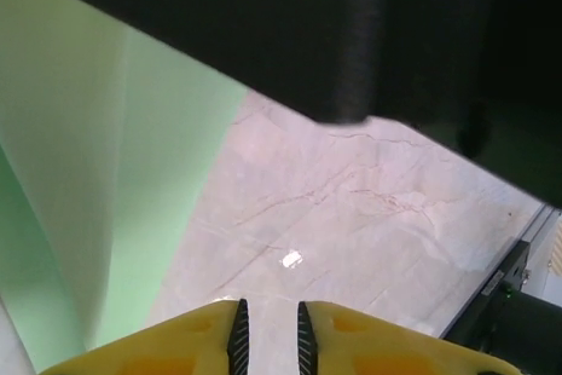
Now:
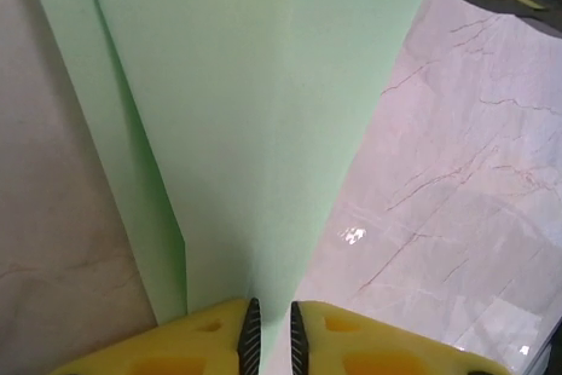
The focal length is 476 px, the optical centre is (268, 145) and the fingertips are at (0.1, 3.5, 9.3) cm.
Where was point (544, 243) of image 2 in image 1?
[417, 259]
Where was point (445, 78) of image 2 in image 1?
[289, 115]
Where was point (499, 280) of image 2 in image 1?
[369, 290]
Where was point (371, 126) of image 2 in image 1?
[214, 155]
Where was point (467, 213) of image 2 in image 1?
[325, 230]
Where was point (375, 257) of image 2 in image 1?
[226, 265]
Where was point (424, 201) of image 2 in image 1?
[276, 218]
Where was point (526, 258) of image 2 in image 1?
[398, 271]
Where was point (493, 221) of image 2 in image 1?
[356, 238]
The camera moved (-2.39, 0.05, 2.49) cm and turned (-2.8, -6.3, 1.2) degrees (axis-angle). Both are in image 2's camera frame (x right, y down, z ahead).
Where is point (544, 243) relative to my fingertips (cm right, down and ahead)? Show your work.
Match in image 1: (417, 259)
Lens distortion: small
Without the rotation = (417, 259) rotated by (2.8, 6.3, -1.2) degrees = (477, 235)
Disparity in x = 477 - 544 = -67 px
Pixels from centre = 477 - 268 = 209 px
Depth = (focal length · move right - pixels from centre · move ahead) / disparity = (476 · (-2.39) - 209 · 2.49) / (-67) = (-1137.64 - 520.41) / (-67) = -1658.05 / (-67) = 24.7 cm
Right of the camera ≈ 14.4 cm
Down from the camera ≈ 5.2 cm
From the fingertips = (right, down, depth) - fingertips = (14.4, 5.2, 24.7) - (0.1, 3.5, 9.3) = (14.3, 1.7, 15.4) cm
Between the fingers? no
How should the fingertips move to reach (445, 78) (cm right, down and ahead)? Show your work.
Match in image 1: (289, 115)
Lens distortion: small
Without the rotation = (289, 115) rotated by (2.8, 6.3, -1.2) degrees = (341, 90)
Disparity in x = 341 - 445 = -104 px
Pixels from centre = 341 - 268 = 73 px
Depth = (focal length · move right - pixels from centre · move ahead) / disparity = (476 · (-2.39) - 73 · 2.49) / (-104) = (-1137.64 - 181.77) / (-104) = -1319.41 / (-104) = 12.7 cm
Right of the camera = (x - centre x) · depth / focal length = (445 - 268) · 12.7 / 476 = 4.7 cm
Down from the camera = (y - centre y) · depth / focal length = (78 - 145) · 12.7 / 476 = -1.8 cm
From the fingertips = (right, down, depth) - fingertips = (4.7, -1.8, 12.7) - (0.1, 3.5, 9.3) = (4.6, -5.3, 3.4) cm
Between the fingers? no
